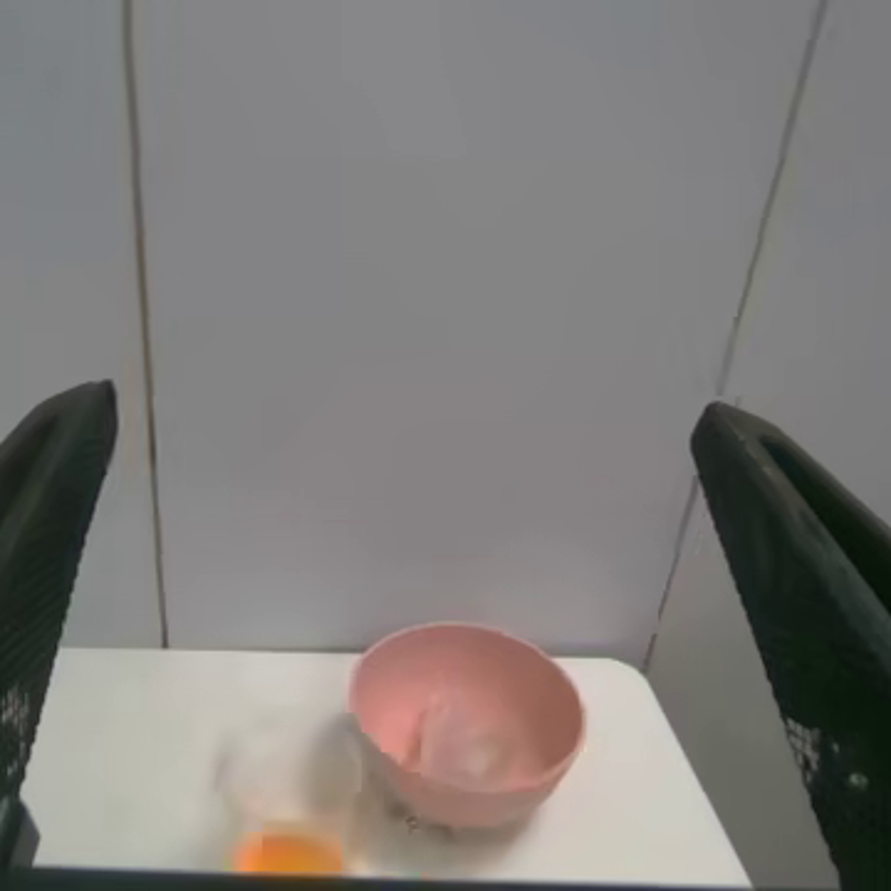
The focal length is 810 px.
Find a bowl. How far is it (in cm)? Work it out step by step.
Location: (459, 681)
Endpoints: (360, 726), (582, 726)
Size in pixels = 582 − 360 = 222 px
Physical size ≈ 14.5 cm
Depth = focal length × physical size / size in pixels = 810 × 14.5 / 222 = 52.9 cm
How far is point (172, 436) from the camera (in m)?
0.574
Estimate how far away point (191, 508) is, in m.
0.598
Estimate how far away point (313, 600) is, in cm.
63.8
